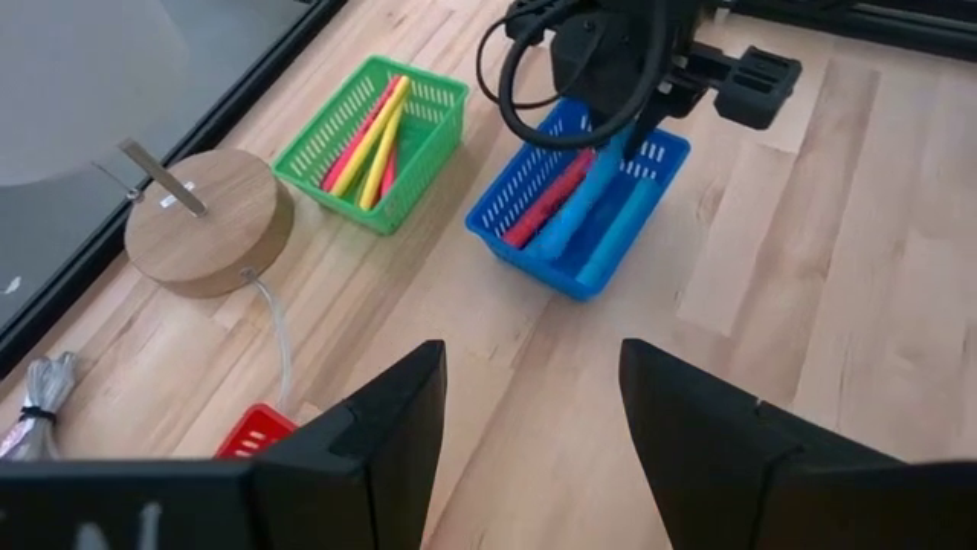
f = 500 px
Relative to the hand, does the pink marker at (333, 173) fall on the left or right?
left
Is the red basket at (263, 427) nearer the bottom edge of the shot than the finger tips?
yes
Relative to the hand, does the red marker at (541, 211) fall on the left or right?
right
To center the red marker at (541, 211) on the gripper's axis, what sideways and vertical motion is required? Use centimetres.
right: 2.9; down: 3.2
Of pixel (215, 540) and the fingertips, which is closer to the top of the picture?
the fingertips
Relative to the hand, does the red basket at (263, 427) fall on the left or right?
left
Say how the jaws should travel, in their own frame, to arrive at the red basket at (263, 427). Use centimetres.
left: 16.2; down: 14.7; forward: 17.5
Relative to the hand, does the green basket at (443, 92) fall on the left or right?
left
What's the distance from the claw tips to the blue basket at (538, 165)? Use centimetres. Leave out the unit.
33.2
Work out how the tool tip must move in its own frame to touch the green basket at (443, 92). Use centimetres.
left: 5.6; up: 6.3; forward: 38.4
